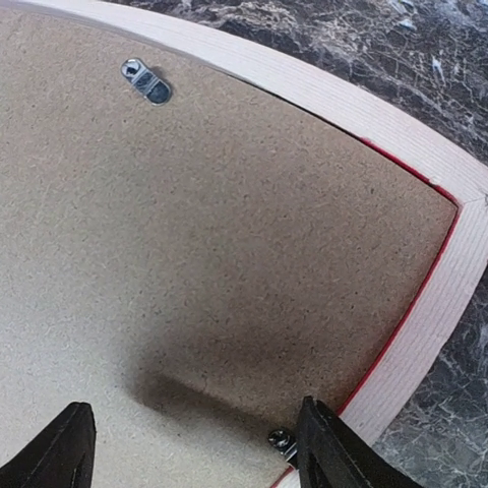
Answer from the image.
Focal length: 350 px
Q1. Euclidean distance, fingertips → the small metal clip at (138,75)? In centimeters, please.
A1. 12.3 cm

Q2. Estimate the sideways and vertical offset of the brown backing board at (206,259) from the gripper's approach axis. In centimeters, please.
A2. right 0.4 cm, up 3.3 cm

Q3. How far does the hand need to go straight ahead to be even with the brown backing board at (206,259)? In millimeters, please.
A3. 40 mm

